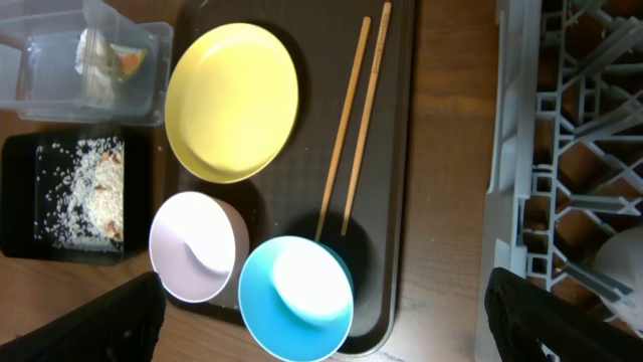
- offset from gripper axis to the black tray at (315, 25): 0.005 m to the left; 0.077 m up
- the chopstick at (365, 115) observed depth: 0.328 m
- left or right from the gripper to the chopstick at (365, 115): Right
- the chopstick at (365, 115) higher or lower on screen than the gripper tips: Higher
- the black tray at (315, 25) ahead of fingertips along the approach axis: 0.321 m
